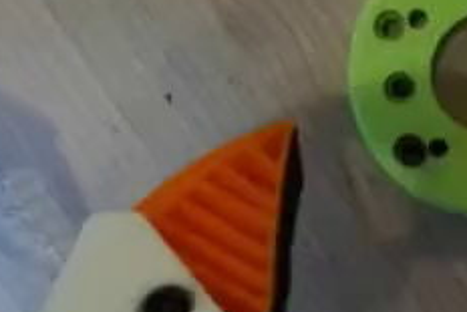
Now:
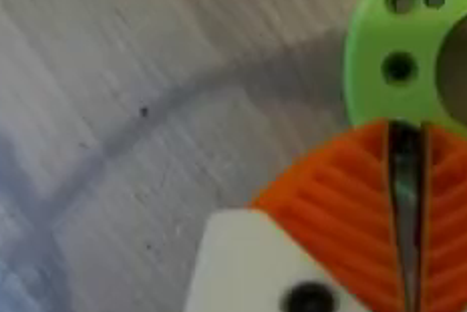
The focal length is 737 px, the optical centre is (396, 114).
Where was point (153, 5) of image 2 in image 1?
[177, 1]
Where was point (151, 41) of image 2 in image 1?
[176, 34]
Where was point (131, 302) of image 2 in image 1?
hidden
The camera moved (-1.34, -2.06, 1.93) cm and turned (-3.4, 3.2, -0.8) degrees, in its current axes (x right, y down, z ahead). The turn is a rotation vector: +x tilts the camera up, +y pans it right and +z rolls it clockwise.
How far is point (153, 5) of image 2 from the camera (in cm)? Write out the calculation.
Same point in image 1: (177, 1)
Lens distortion: small
Without the rotation = (177, 1) rotated by (3.4, -3.2, 0.8) degrees = (131, -50)
Parallax in y = -50 − 5 = -55 px
Pixels from centre = -50 − 114 = -164 px
Depth = (focal length × move down − pixels from centre × move ahead) ÷ parallax = (737 × (-2.06) − (-164) × 1.93) ÷ (-55) = (-1518.22 − (-316.52)) ÷ (-55) = -1201.7 ÷ (-55) = 21.8 cm
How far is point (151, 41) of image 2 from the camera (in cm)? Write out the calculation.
Same point in image 1: (176, 34)
Lens distortion: small
Without the rotation = (176, 34) rotated by (3.4, -3.2, 0.8) degrees = (130, -16)
Parallax in y = -16 − 41 = -57 px
Pixels from centre = -16 − 114 = -130 px
Depth = (focal length × move down − pixels from centre × move ahead) ÷ parallax = (737 × (-2.06) − (-130) × 1.93) ÷ (-57) = (-1518.22 − (-250.9)) ÷ (-57) = -1267.32 ÷ (-57) = 22.2 cm
